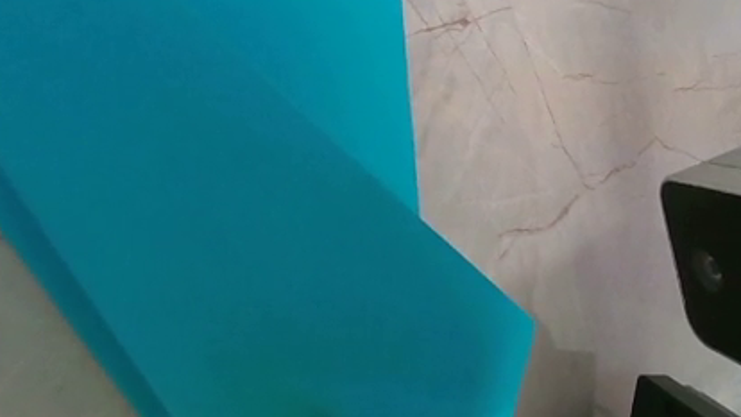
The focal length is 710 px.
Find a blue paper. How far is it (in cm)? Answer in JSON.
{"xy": [104, 51], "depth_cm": 7.8}
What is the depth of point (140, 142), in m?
0.082
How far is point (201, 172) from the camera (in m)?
0.086
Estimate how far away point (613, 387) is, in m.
0.193
